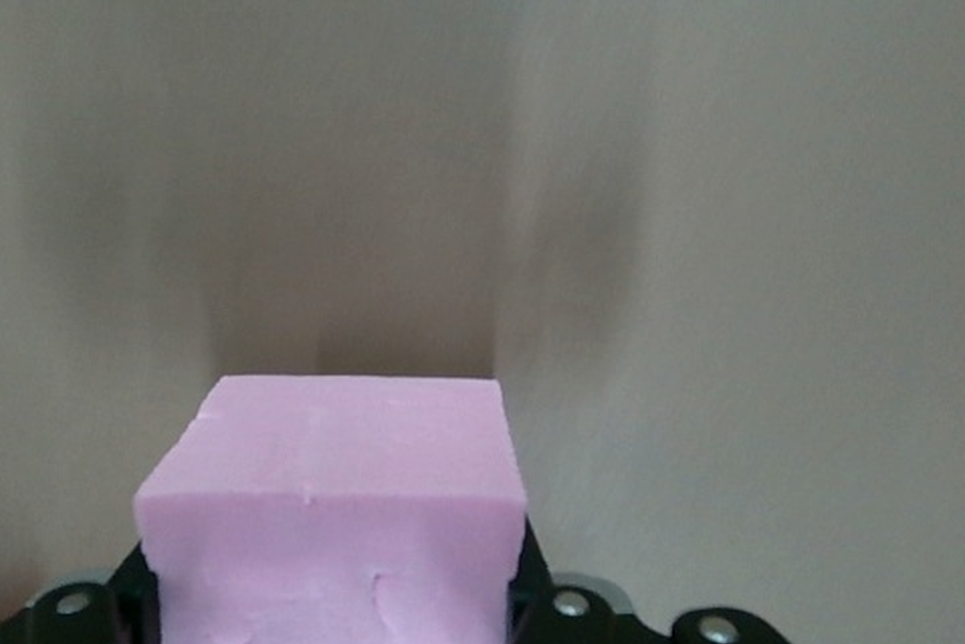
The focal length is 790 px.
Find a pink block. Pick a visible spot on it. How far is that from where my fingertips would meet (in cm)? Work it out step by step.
Where the fingertips would meet: at (347, 558), depth ≈ 16.4 cm
Pink block: at (334, 517), depth ≈ 11.7 cm
Forward = object depth − fingertip depth = 11.7 − 16.4 = -4.7 cm
Right of the fingertips ≈ 0.1 cm
Down from the fingertips ≈ -2.4 cm
Total distance = √(forward² + right² + down²) = √((-4.7)² + 0.1² + (-2.4)²) = 5.3 cm
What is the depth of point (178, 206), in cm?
18.8
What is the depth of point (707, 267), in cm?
18.0
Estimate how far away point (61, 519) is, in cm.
20.1
